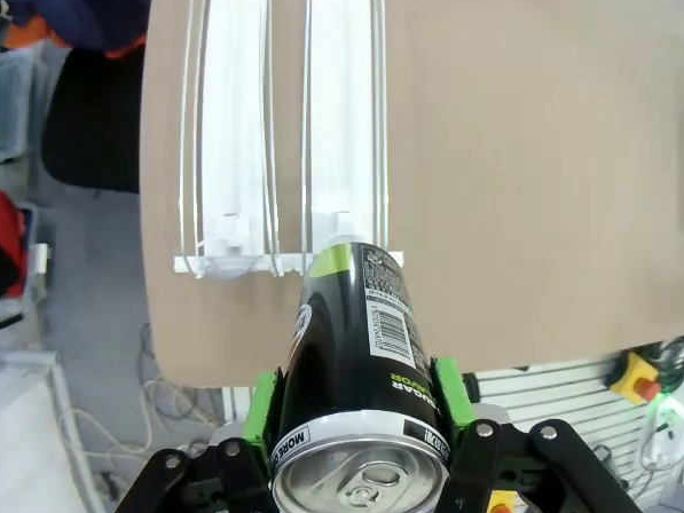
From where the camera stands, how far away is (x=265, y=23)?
0.40 meters

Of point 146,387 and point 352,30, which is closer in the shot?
point 352,30

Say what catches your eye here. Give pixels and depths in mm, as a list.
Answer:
- slim can (358,400): 107 mm

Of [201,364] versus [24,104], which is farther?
[24,104]

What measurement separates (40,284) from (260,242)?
126.8cm

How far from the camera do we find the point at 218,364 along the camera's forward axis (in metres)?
0.45

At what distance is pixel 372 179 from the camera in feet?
1.42

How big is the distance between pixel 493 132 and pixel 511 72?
0.08m

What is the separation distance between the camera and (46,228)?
50.35 inches

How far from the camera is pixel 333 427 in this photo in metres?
0.10

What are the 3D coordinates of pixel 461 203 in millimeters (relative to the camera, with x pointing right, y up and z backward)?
(133, 60, -448)

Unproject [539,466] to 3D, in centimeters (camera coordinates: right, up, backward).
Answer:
(5.2, -5.5, -9.0)

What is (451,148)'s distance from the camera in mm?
439

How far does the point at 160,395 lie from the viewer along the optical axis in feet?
4.48

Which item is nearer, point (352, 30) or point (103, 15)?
point (352, 30)

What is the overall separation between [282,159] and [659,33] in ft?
1.95

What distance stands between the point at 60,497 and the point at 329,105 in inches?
69.85

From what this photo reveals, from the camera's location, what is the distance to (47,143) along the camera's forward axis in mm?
848
